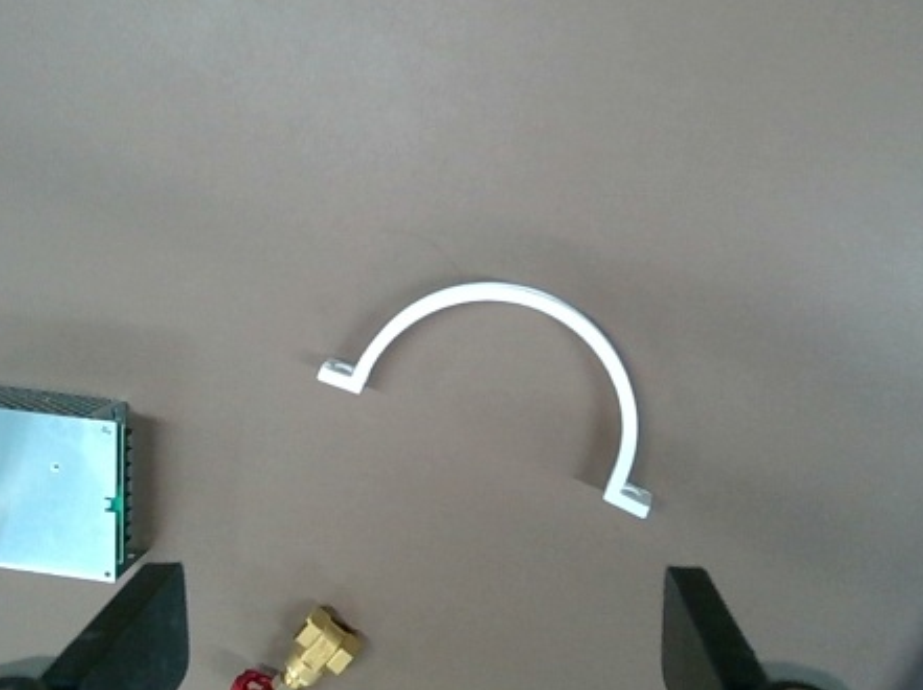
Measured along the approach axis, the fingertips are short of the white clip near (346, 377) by 28.6 centimetres.
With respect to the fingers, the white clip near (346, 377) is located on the left.
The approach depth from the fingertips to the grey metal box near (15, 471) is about 29.3 centimetres.
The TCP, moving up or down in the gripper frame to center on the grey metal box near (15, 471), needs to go 6.0 centimetres down.
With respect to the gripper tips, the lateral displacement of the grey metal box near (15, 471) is 25.4 centimetres to the left.
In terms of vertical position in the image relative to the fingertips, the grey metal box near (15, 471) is further up.
